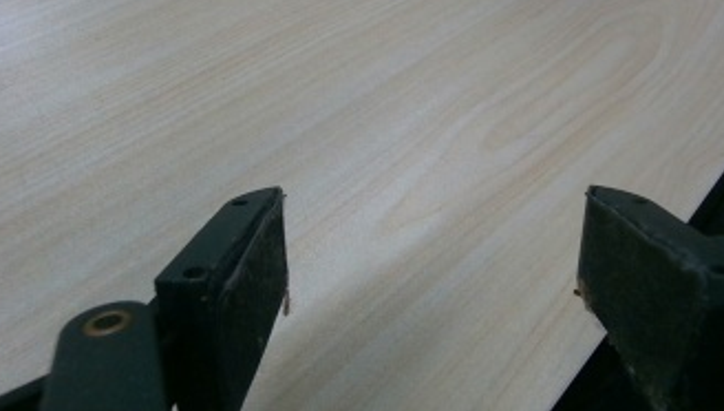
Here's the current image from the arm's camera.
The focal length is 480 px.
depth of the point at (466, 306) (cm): 14
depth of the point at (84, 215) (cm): 14
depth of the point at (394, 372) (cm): 13
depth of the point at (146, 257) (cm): 13
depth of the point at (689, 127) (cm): 18
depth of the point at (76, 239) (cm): 13
